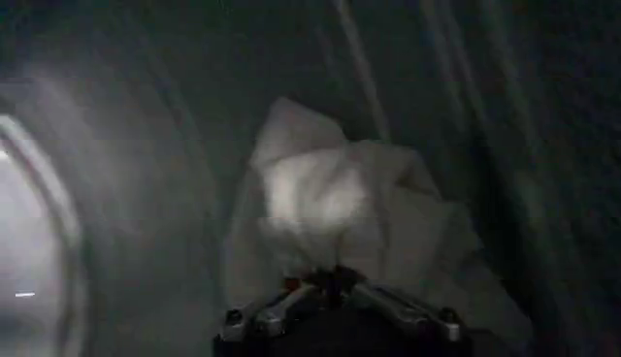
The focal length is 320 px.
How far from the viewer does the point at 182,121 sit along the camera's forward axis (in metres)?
0.23

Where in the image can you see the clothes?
[340,205]
